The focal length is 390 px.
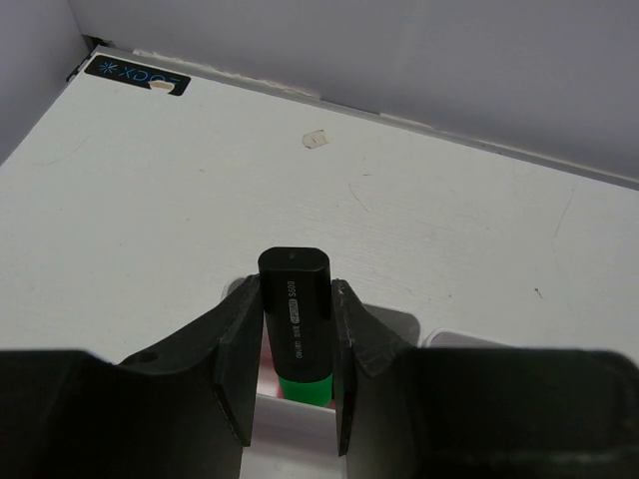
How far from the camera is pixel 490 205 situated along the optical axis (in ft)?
1.345

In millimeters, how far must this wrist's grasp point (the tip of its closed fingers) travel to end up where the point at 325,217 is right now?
229

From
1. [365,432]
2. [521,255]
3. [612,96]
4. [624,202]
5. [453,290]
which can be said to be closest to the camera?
[365,432]

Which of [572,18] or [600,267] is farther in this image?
[600,267]

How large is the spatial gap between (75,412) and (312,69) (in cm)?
47.3

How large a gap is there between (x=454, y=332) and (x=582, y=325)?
0.809ft

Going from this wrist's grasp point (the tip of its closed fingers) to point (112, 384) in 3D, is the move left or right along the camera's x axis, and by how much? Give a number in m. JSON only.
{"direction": "left", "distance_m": 0.016}

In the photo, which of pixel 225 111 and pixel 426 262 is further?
pixel 225 111

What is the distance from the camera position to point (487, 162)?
1.448 ft

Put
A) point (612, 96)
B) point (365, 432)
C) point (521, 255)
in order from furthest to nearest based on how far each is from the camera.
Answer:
point (612, 96) → point (521, 255) → point (365, 432)

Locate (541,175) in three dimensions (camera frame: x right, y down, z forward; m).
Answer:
(0.262, -0.078, 0.442)

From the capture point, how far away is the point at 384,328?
0.095 metres

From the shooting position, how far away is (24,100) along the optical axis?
407 millimetres

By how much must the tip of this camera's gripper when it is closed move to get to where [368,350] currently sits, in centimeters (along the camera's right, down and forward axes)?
(1.7, 0.5, -7.0)

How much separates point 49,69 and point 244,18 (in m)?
0.227

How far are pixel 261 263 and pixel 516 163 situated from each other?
41.2cm

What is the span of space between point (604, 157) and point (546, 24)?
202 millimetres

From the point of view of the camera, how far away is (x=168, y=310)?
0.308 meters

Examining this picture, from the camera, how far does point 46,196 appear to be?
0.344 m

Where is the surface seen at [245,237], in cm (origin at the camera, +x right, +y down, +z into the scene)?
(-6.0, -0.6, 35.1)

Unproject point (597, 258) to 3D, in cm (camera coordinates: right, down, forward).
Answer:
(29.0, 1.6, 39.3)

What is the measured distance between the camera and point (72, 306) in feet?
0.983

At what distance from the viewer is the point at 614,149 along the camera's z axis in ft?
1.512

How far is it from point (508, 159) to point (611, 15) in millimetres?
152

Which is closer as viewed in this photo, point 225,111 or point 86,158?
point 86,158

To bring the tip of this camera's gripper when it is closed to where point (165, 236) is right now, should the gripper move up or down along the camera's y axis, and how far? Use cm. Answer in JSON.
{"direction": "up", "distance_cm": 2.3}

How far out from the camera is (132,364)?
69 millimetres
